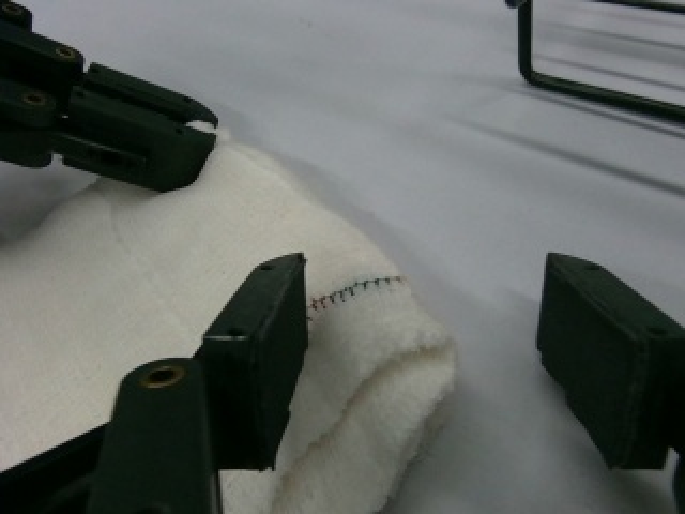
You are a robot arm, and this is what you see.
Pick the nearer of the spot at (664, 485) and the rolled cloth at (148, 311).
Closer: the spot at (664, 485)
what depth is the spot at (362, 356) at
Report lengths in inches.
3.9 in.
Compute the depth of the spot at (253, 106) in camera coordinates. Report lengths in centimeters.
It's roughly 18.9 cm from the lens.
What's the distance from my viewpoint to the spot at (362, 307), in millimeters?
103 mm, roughly.
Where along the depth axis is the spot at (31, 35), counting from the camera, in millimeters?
The camera is 147 mm from the spot at (31, 35).
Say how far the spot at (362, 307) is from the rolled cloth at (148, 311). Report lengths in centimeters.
Roughly 6.1 cm in a straight line.
